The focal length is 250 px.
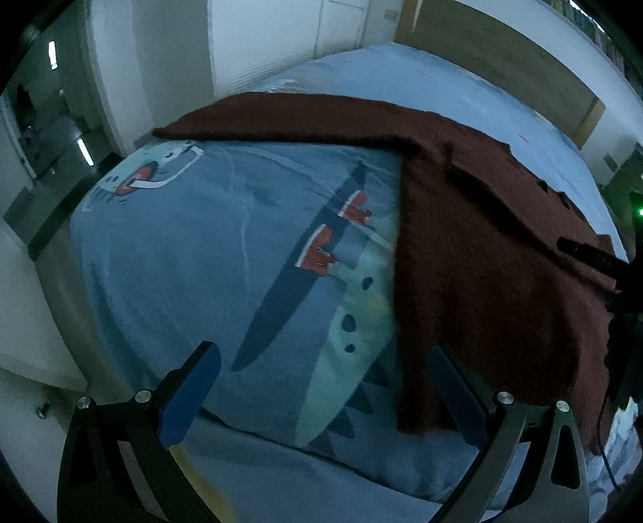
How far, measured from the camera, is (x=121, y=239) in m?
0.175

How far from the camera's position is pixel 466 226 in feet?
0.640

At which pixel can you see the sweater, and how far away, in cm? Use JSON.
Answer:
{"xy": [483, 257], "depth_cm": 18.2}

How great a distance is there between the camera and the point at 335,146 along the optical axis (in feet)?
0.820

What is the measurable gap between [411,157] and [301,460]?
0.931 ft

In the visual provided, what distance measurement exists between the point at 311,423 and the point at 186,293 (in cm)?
12.5

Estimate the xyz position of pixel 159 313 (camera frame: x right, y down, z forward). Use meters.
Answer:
(-0.123, 0.033, 0.153)

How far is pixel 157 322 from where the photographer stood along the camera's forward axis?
0.494 feet

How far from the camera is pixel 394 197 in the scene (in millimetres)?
217

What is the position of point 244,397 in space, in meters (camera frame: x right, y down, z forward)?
(-0.051, 0.082, 0.138)

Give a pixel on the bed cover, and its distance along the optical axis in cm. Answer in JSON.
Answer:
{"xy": [201, 257], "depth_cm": 17.5}

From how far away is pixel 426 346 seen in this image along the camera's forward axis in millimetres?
143

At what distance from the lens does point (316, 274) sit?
17.6 centimetres

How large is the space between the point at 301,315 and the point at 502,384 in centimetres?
16.4

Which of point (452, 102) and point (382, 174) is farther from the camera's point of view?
point (452, 102)

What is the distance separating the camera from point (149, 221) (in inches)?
7.37

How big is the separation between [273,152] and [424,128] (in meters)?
0.202

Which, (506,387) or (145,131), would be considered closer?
(506,387)
